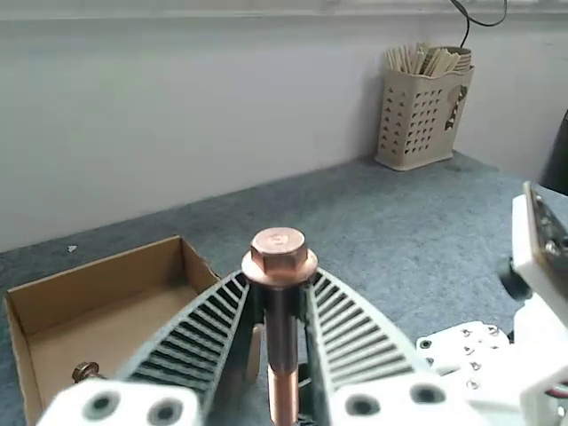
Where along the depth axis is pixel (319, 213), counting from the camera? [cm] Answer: 55.5 centimeters
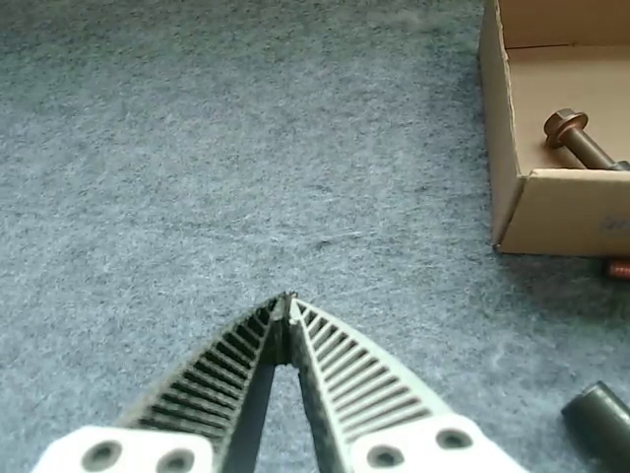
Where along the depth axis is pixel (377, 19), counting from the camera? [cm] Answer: 31.7 centimeters
